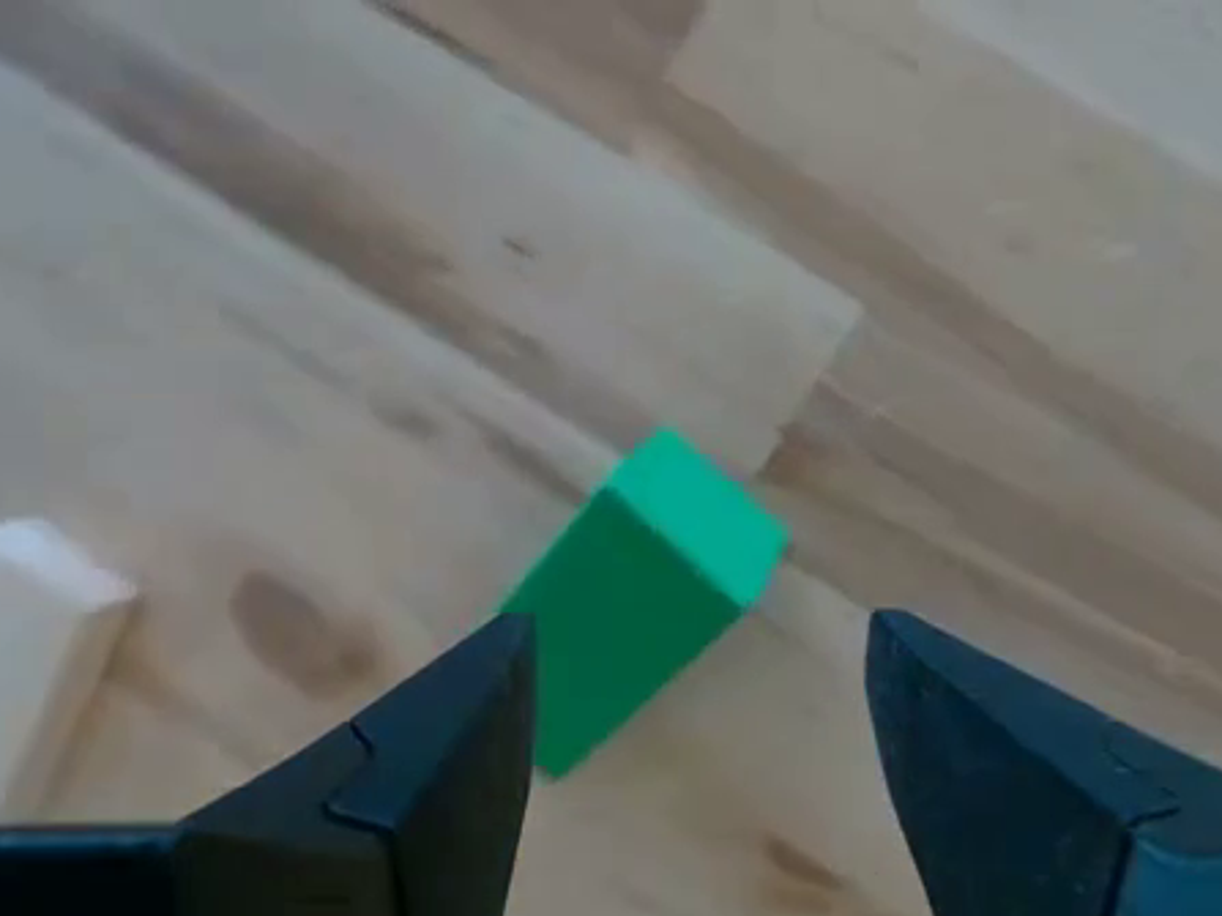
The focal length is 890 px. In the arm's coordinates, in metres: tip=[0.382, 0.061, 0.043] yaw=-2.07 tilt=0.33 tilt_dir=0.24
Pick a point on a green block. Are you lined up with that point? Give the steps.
Green block: pixel (652, 572)
Where the gripper would land: (741, 592)
Offset right in the picture ≈ -0.013 m
Offset up in the picture ≈ 0.002 m
Picture right, in the arm's axes = (cos(yaw), sin(yaw)) = (cos(-2.07), sin(-2.07)) = (-0.479, -0.878)
Picture up, in the arm's axes = (-sin(yaw), cos(yaw)) = (0.878, -0.479)
Move = offset right × picture right + offset up × picture up = -0.013 × (-0.479, -0.878) + 0.002 × (0.878, -0.479) = (0.008, 0.010) m
Target = tip + move = (0.382, 0.061) + (0.008, 0.010) = (0.390, 0.071) m
Length of the move = √(0.008² + 0.010²) = 0.013 m
Lined up (within 0.02 m)? 0.013 < 0.02, so yes
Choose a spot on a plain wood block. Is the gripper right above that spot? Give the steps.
Plain wood block: pixel (25, 619)
Where the gripper would land: (741, 592)
Offset right in the picture ≈ -0.136 m
Offset up in the picture ≈ -0.013 m
Picture right, in the arm's axes = (cos(yaw), sin(yaw)) = (cos(-2.07), sin(-2.07)) = (-0.479, -0.878)
Picture up, in the arm's axes = (-sin(yaw), cos(yaw)) = (0.878, -0.479)
Move = offset right × picture right + offset up × picture up = -0.136 × (-0.479, -0.878) + (-0.013) × (0.878, -0.479) = (0.054, 0.126) m
Target = tip + move = (0.382, 0.061) + (0.054, 0.126) = (0.436, 0.187) m
Length of the move = √(0.054² + 0.126²) = 0.137 m
Lined up (within 0.02 m)? 0.137 ≥ 0.02, so no
